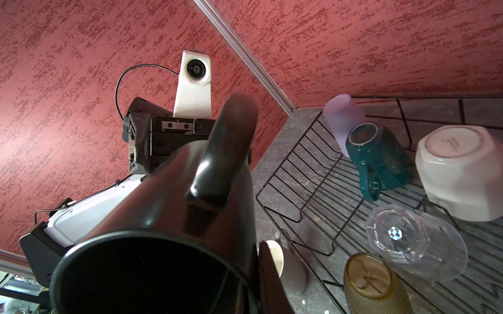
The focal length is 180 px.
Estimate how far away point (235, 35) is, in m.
0.705
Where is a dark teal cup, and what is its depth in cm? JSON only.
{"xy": [378, 155], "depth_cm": 29.3}
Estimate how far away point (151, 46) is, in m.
0.624
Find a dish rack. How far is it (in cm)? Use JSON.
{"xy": [310, 198], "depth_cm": 46.7}
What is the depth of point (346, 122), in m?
0.373
